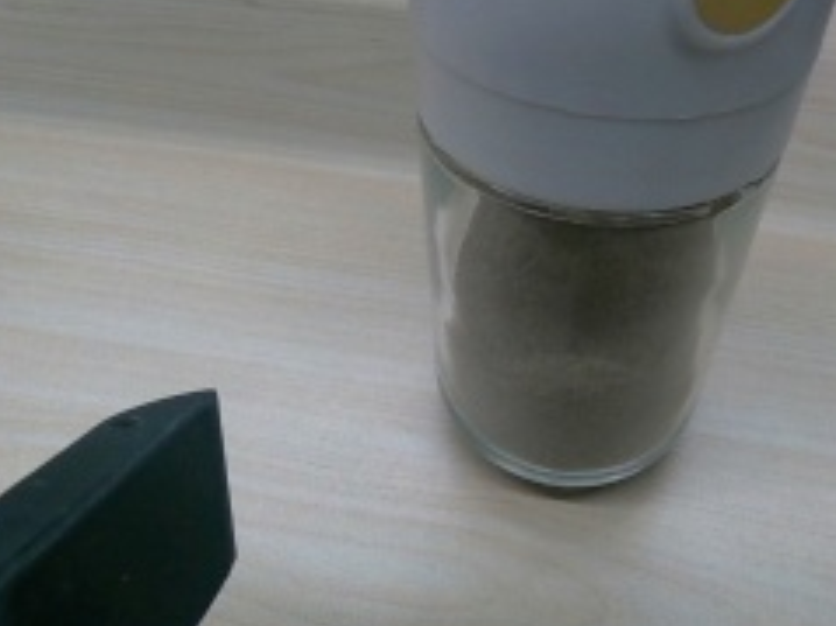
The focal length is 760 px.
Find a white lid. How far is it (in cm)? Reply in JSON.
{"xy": [613, 61], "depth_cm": 8.7}
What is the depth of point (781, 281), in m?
0.215
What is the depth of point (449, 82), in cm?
10.0
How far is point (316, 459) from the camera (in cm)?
17.0
